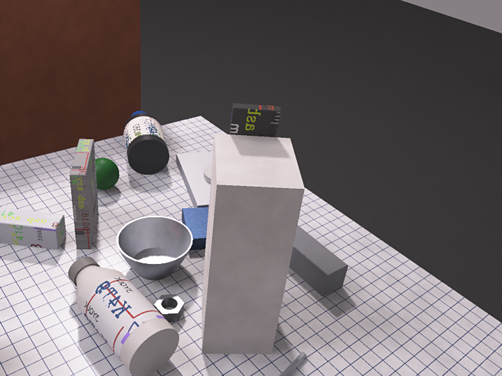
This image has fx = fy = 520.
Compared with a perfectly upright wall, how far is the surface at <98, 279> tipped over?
around 77 degrees

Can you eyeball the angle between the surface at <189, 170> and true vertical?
around 90 degrees

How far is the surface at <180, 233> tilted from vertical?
around 21 degrees

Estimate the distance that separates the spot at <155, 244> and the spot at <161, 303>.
around 3.7 inches

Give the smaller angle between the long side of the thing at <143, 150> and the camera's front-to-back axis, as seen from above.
around 20 degrees

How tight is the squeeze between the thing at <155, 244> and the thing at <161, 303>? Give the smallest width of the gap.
around 1.0 inches

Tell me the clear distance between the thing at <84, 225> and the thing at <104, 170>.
around 1.1 inches

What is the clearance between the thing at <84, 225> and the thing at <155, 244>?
around 1.5 inches

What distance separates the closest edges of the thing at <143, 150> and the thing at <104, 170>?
around 0.8 inches

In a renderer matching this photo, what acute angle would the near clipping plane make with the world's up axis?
around 33 degrees

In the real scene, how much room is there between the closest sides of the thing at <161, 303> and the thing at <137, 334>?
around 0.5 inches

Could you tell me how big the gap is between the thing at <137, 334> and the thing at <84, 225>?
around 2.1 inches

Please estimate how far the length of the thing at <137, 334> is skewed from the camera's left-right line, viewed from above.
around 47 degrees

